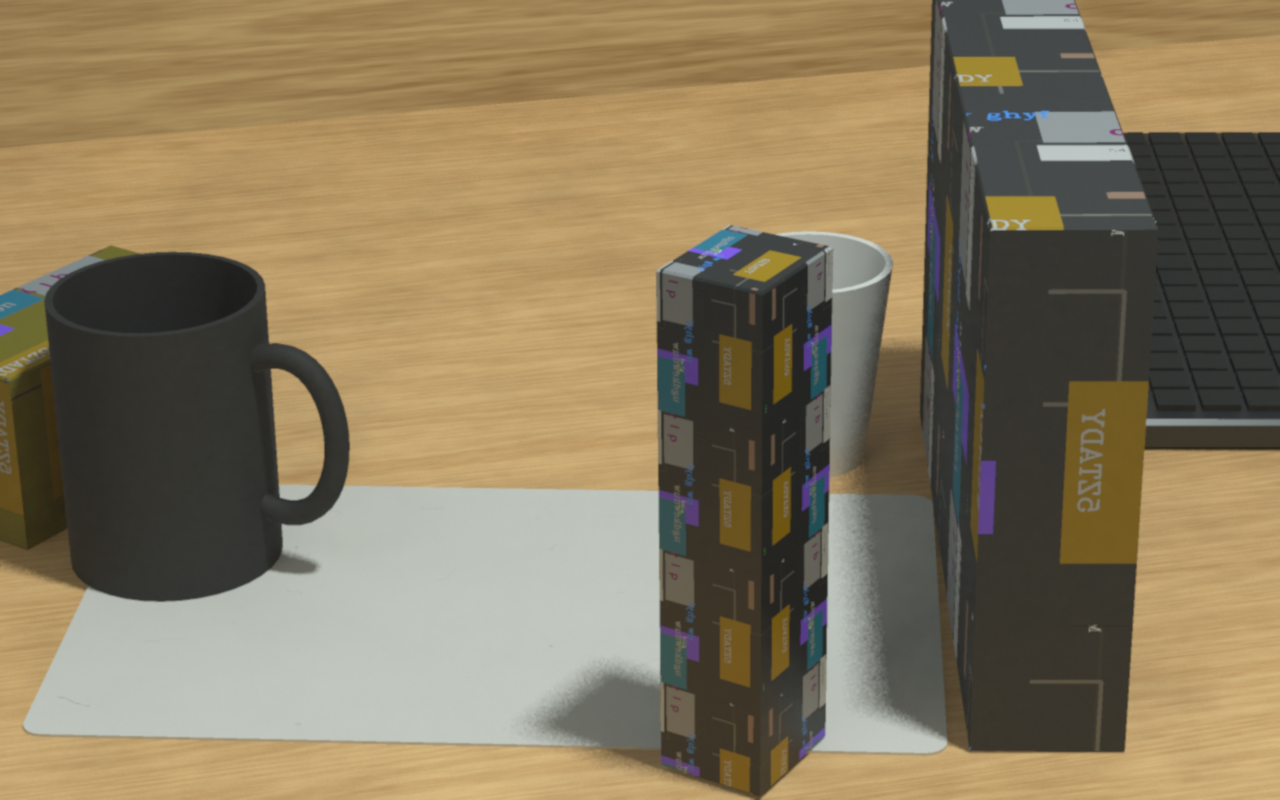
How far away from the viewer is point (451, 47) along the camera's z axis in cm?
166.6

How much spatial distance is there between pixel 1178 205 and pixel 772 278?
0.57m

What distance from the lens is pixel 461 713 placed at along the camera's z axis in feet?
3.55

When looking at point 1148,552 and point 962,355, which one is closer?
point 962,355

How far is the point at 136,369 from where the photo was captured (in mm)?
1121

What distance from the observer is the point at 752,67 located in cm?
171.3

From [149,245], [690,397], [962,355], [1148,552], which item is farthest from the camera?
[149,245]

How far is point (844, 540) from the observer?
120.1 centimetres

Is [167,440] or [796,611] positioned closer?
[796,611]

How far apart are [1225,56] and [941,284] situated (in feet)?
2.05

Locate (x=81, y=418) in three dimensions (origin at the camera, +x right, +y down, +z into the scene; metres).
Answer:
(-0.210, 0.007, 1.139)

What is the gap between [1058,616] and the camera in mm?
1033

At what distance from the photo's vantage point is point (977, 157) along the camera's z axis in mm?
1034

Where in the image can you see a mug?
(177, 425)

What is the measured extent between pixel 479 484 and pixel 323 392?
132mm

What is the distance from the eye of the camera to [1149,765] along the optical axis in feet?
3.44

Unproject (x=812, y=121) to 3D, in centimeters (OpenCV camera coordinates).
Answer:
(9.4, -15.2, 165.4)

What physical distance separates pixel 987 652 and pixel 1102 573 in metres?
0.05
